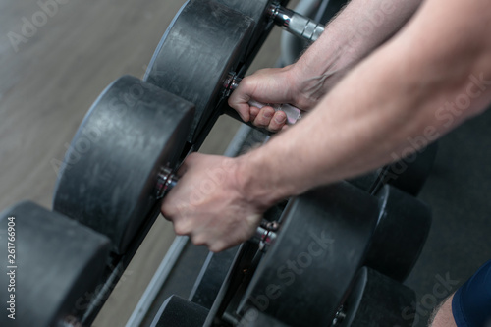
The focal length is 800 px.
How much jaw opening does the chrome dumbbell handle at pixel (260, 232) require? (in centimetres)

About 2.6 cm

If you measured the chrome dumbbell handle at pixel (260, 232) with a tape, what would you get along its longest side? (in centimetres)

About 14.0 cm

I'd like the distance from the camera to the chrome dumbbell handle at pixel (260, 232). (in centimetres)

About 85.4 cm

